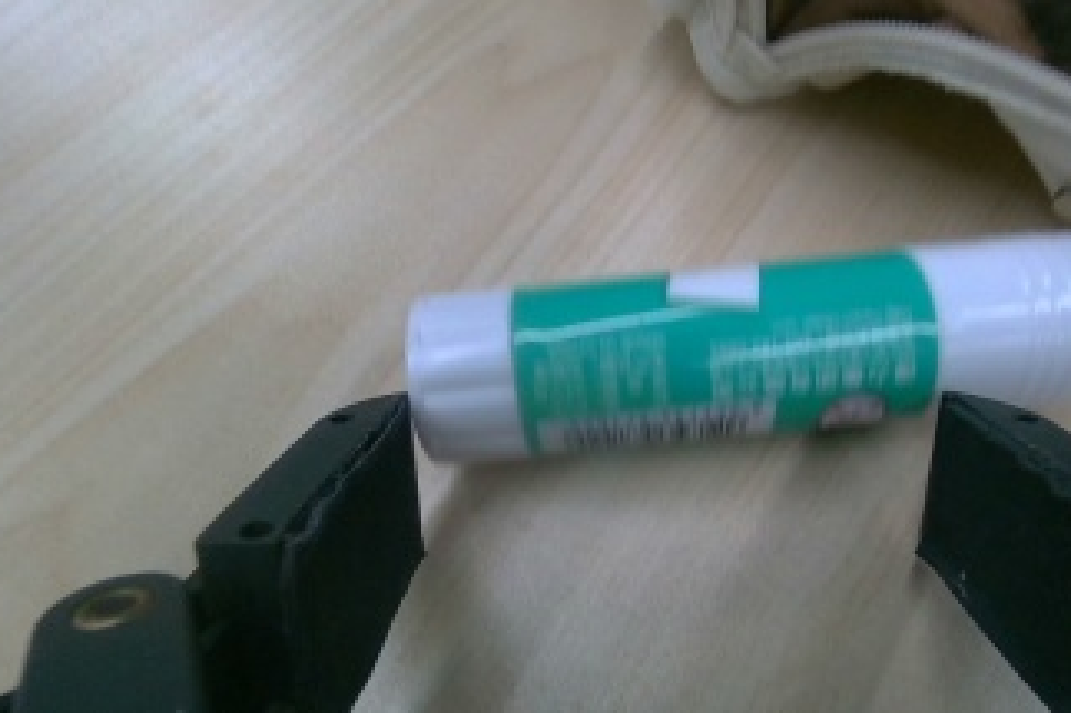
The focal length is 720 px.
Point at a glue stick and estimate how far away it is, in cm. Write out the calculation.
Location: (804, 346)
Endpoints: (757, 265), (774, 433)
Size in pixels = sqrt((774 - 757)**2 + (433 - 265)**2) = 169 px
Actual size ~ 2.5 cm
Depth = focal length * actual size / size in pixels = 720 * 2.5 / 169 = 10.7 cm
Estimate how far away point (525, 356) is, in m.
0.10
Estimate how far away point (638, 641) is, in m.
0.11
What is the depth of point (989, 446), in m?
0.08
